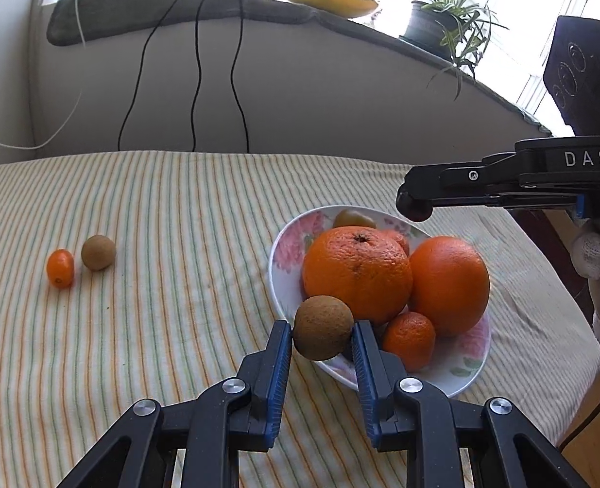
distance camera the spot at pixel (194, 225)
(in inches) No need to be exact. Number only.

9

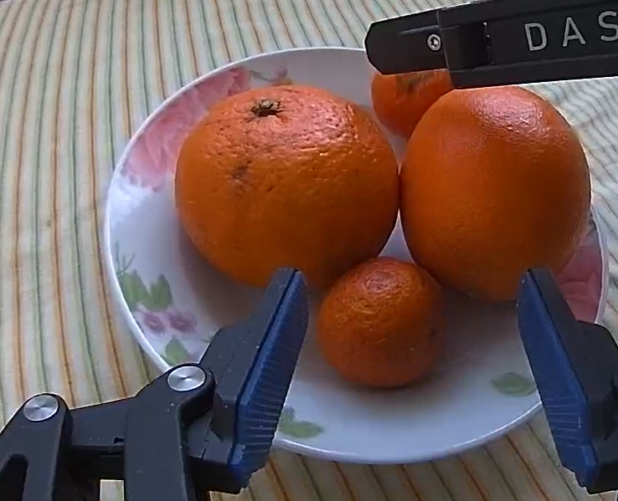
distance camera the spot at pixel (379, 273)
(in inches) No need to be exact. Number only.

6

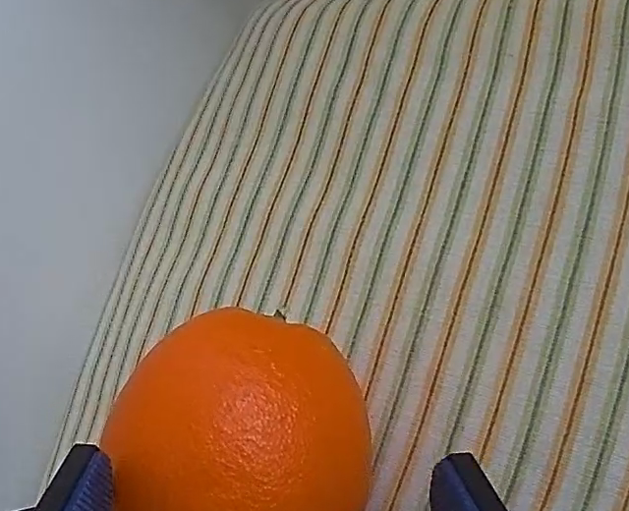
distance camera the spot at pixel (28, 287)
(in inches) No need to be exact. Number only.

8

